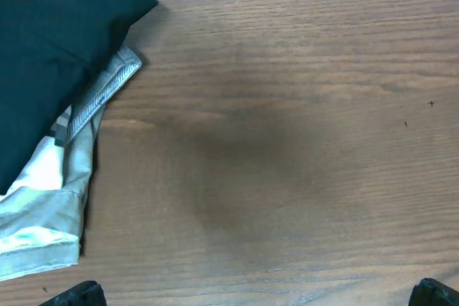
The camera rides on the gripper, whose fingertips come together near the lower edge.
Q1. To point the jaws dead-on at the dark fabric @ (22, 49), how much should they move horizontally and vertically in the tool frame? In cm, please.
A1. left 17.7 / up 5.4

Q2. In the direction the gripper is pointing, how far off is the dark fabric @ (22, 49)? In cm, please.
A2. 19.0

